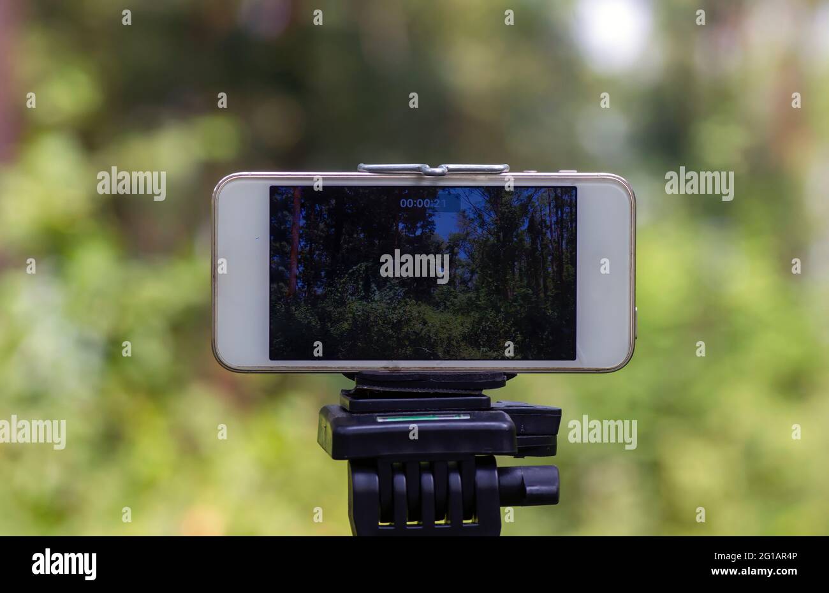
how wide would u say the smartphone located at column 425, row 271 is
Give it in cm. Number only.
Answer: 6.2
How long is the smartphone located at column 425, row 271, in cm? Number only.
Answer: 13.9
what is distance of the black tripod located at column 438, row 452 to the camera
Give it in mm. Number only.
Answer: 323
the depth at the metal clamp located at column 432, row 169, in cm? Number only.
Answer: 33.0
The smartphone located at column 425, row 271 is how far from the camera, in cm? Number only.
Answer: 32.9
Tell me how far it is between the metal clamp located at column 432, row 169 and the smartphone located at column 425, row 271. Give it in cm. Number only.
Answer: 3.3
